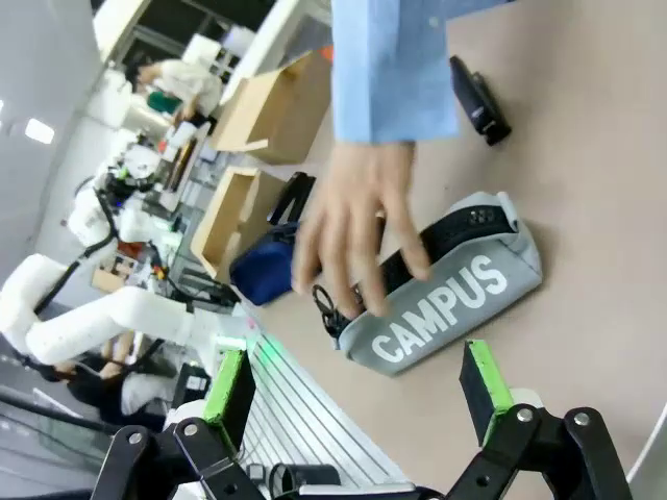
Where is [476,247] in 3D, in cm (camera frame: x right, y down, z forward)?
(11.6, -0.8, 29.5)

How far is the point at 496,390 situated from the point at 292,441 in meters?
0.733

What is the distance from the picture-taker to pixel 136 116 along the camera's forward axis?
503.7 cm

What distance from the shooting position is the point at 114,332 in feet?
2.801

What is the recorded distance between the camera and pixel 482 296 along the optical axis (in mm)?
311

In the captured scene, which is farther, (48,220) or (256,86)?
(48,220)

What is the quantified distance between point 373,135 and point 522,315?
196 millimetres

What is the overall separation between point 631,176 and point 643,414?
0.188m

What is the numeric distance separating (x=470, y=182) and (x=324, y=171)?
0.343 m

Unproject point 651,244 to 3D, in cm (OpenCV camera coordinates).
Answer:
(24.0, -1.0, 21.5)

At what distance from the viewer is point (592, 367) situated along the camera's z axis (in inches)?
9.08

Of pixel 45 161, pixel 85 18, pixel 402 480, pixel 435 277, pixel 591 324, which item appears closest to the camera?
pixel 591 324

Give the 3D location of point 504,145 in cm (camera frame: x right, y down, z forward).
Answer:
(18.3, -12.0, 36.7)

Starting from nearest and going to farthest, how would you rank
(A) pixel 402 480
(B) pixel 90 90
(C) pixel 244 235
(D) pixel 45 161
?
(A) pixel 402 480 < (C) pixel 244 235 < (D) pixel 45 161 < (B) pixel 90 90

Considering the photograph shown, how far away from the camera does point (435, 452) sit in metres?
0.317

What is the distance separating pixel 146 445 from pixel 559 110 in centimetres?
41.2

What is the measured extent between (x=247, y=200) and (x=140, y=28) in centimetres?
558.8

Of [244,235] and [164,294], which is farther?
[164,294]

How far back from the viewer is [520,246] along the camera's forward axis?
0.283 metres

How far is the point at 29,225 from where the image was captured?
403.3 centimetres

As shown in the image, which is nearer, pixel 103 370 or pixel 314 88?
pixel 314 88

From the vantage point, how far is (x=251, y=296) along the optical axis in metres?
0.686

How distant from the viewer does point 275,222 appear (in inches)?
27.21
